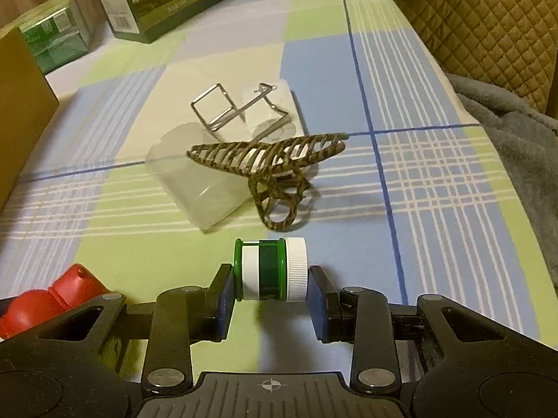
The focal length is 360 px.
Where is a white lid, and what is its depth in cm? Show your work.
Pixel: (296, 259)
Opposite edges: (295, 237), (297, 301)
Size in pixels = sqrt((297 - 295)^2 + (301 - 237)^2) = 64 px
Actual size ≈ 2.6 cm
Depth = focal length * actual size / size in pixels = 360 * 2.6 / 64 = 14.6 cm
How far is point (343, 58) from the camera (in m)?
0.340
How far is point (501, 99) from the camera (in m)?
0.568
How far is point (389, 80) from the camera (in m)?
0.302
